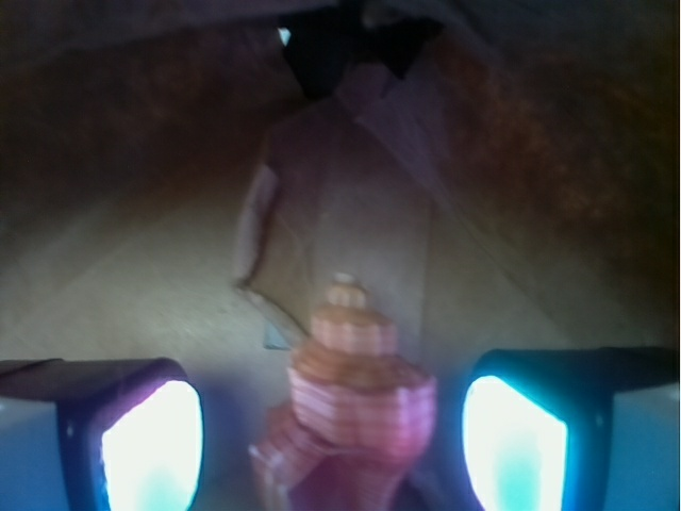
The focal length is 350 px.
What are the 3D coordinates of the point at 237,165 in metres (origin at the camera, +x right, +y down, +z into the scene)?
(-0.022, -0.025, 0.091)

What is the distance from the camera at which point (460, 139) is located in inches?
3.52

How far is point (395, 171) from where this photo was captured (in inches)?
3.49

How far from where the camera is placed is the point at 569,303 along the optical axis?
86mm

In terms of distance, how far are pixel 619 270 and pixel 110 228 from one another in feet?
0.44

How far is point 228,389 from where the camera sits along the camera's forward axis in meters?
0.08

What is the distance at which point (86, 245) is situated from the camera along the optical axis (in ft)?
0.29

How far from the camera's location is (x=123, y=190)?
0.09 meters

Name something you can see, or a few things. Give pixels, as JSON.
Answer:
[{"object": "shell", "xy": [355, 409]}]

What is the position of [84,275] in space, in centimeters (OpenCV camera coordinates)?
(-6.1, 0.4, 8.7)

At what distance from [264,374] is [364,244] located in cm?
4.0

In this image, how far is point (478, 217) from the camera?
0.287 ft

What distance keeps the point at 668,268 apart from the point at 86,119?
0.16 meters

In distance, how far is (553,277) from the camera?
87 millimetres

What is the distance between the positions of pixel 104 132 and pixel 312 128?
5.5 cm
